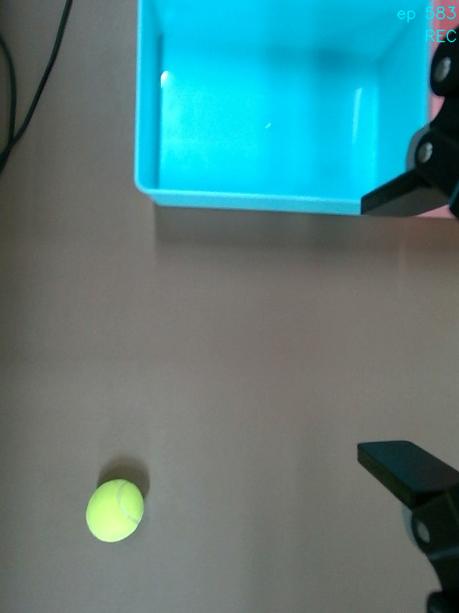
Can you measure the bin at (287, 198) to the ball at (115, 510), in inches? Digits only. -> 16.0
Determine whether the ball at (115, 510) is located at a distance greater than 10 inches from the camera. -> Yep
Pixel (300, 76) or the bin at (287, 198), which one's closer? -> bin at (287, 198)
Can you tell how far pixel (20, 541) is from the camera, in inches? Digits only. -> 19.4
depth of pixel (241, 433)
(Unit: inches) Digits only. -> 20.2
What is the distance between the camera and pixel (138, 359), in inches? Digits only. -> 19.6
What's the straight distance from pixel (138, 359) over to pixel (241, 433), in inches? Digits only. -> 6.6
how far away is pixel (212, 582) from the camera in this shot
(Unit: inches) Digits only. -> 20.3
